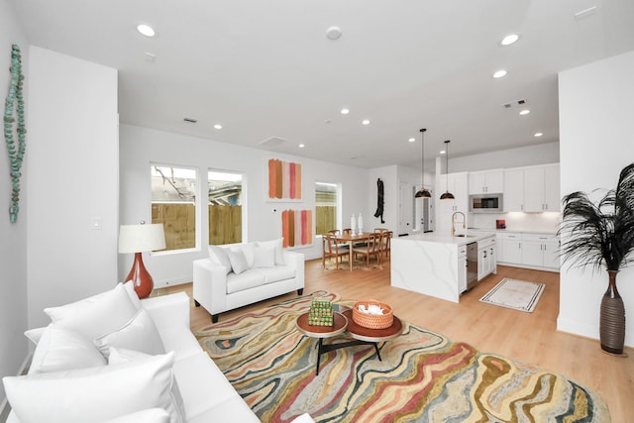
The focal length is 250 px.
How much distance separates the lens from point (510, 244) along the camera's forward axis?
5.65m

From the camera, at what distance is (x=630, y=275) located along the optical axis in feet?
8.12

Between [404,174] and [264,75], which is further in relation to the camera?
[404,174]

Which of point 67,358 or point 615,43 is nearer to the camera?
point 67,358

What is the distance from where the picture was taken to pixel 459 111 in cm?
374

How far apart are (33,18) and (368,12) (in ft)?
8.40

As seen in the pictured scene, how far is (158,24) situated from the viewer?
201cm

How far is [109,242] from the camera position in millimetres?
2572

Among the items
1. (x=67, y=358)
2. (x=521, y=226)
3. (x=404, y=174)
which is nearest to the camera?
(x=67, y=358)

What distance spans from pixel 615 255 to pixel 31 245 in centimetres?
530

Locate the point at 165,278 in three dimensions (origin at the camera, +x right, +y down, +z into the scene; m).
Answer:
(-2.70, 1.20, 4.54)

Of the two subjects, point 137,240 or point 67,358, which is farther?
point 137,240

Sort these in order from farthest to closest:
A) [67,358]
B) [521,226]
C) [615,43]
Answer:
[521,226], [615,43], [67,358]

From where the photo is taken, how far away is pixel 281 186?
20.2 ft

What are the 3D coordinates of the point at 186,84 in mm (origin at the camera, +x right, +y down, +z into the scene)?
(-1509, -1469, 2949)

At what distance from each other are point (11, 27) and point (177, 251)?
11.8 ft

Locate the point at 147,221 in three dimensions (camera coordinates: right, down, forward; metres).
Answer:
(-2.92, 0.17, 4.37)

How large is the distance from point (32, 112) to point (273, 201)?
4107mm

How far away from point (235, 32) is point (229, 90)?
1056mm

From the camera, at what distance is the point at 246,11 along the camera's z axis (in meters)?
1.88

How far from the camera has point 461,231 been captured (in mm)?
5602

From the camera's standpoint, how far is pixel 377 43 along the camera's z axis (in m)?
2.21

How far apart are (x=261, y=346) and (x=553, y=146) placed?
7.05 m
